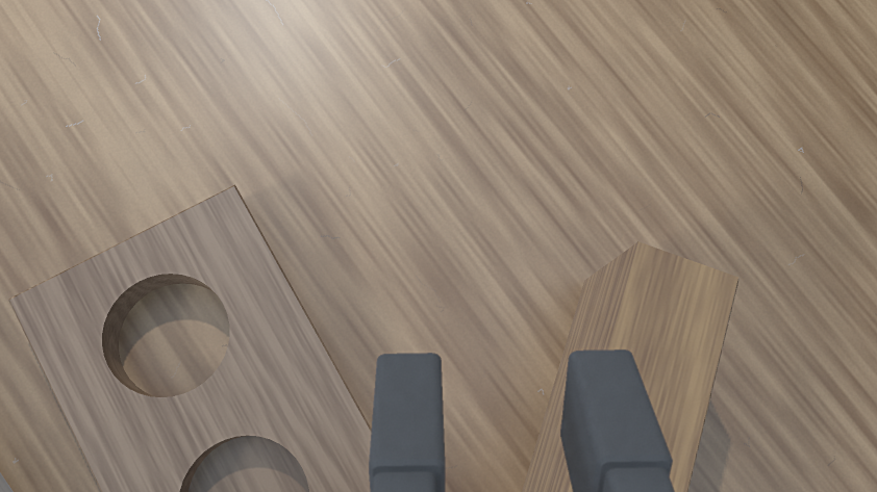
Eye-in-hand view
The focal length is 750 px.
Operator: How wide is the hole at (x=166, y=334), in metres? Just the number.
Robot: 0.033
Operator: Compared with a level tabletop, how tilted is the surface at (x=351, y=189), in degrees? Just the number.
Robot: 0
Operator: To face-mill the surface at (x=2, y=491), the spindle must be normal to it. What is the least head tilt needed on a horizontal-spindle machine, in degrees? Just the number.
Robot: 0
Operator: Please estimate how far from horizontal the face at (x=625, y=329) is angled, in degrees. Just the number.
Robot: 0
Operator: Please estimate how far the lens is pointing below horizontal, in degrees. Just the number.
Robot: 75
